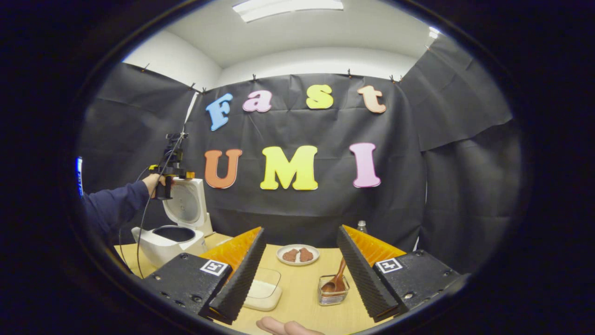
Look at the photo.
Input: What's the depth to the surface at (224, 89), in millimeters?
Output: Close to 1073 mm.
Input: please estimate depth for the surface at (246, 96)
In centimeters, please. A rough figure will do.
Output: The camera is 106 cm from the surface at (246, 96).
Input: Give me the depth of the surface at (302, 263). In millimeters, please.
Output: About 535 mm from the camera.
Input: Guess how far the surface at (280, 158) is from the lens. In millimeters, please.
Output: That's 967 mm.
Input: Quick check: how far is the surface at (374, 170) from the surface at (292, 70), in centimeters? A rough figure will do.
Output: Just about 140 cm.
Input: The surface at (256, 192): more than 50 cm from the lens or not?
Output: yes
